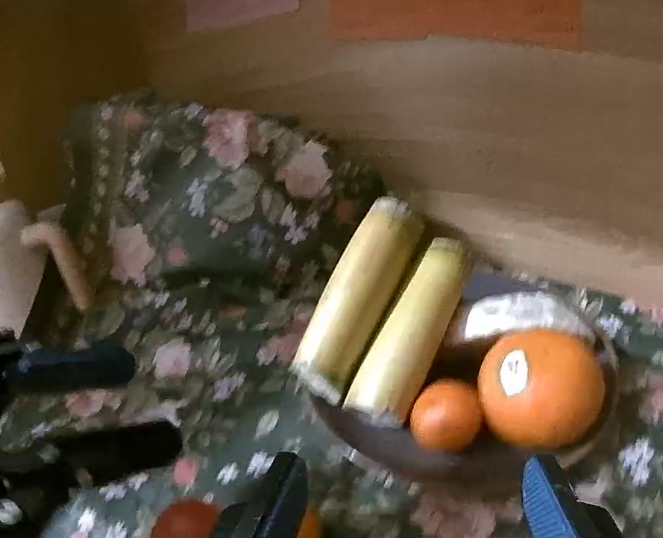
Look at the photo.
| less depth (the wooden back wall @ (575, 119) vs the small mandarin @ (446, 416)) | the small mandarin |
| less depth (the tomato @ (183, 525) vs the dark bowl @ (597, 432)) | the tomato |
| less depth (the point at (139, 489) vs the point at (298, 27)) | the point at (139, 489) |
